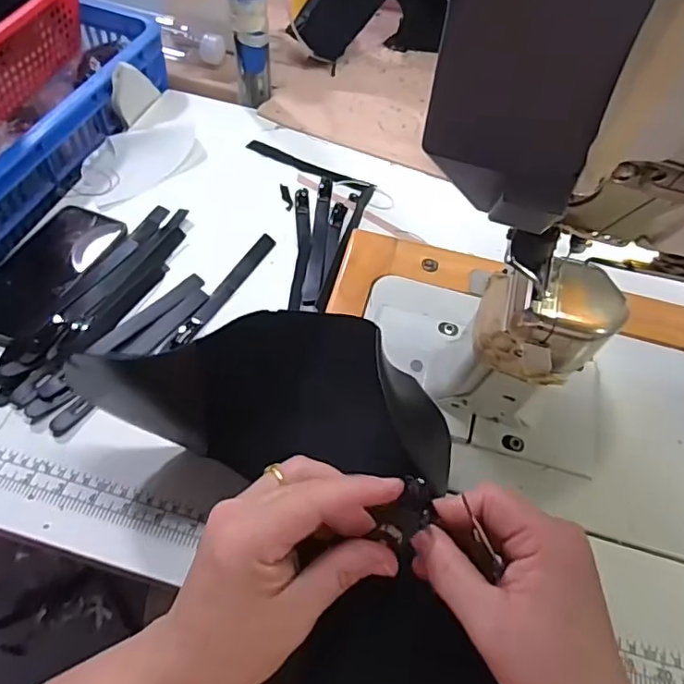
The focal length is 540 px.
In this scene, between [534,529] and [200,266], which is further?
[200,266]

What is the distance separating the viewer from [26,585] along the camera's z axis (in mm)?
1057

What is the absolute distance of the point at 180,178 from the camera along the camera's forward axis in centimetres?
60.1

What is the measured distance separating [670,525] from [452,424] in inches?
7.18

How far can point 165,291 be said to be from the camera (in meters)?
0.521

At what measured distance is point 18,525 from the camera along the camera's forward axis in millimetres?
410

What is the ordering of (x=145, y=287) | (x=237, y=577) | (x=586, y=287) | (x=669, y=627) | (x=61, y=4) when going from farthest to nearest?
(x=61, y=4) > (x=145, y=287) > (x=669, y=627) > (x=586, y=287) > (x=237, y=577)

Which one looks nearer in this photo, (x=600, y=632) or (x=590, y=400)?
(x=600, y=632)

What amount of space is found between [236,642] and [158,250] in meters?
0.381

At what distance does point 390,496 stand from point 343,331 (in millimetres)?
111

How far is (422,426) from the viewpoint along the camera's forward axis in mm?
353

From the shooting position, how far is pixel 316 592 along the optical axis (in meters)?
0.269

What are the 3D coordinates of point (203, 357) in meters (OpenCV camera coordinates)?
(-0.079, 0.005, 0.323)

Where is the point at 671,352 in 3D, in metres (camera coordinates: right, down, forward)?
(0.306, 0.006, 0.492)

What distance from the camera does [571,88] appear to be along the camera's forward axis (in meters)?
0.147

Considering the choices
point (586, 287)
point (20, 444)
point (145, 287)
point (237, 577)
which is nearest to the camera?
point (237, 577)

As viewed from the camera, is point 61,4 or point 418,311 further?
point 61,4

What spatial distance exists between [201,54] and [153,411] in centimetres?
56.5

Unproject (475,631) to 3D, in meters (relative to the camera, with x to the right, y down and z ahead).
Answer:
(0.062, 0.128, 0.265)

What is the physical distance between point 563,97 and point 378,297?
357 mm

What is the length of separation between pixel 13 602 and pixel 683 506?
3.566 ft

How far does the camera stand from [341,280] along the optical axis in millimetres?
518

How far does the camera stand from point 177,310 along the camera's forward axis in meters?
0.507
